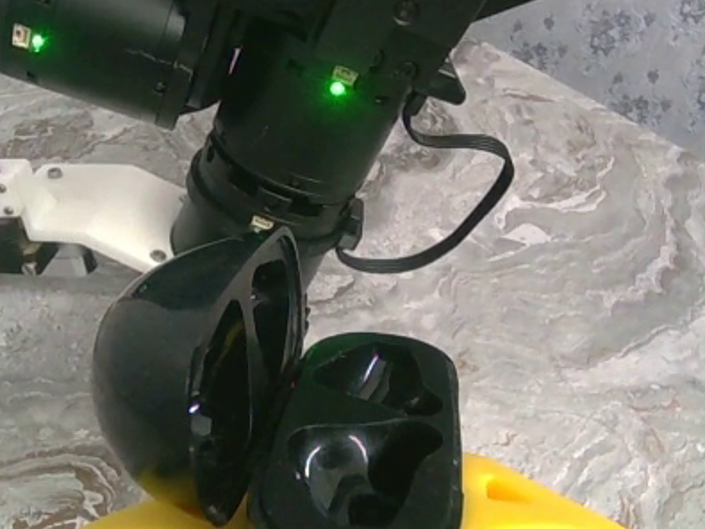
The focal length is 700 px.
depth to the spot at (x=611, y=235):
518 mm
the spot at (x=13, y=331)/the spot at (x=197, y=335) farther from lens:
The spot at (x=13, y=331)
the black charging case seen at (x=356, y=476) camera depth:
72 mm
